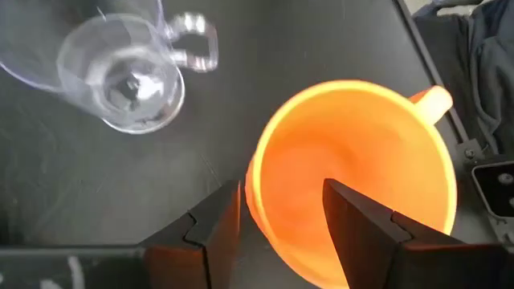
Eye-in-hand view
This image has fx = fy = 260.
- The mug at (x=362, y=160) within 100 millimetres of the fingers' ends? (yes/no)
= Yes
